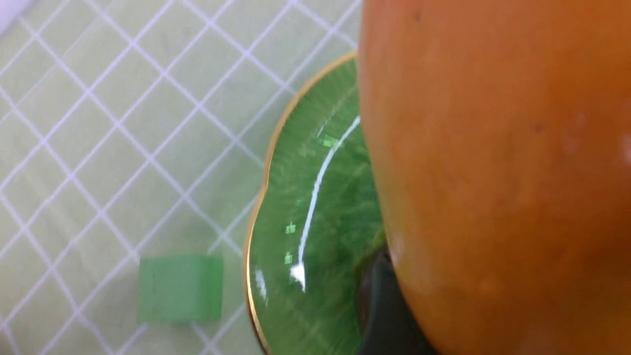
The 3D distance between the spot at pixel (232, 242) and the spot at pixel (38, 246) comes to 0.154 m.
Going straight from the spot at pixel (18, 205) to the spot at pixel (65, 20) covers 0.170 m.
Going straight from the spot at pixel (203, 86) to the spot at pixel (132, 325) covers 0.178 m.
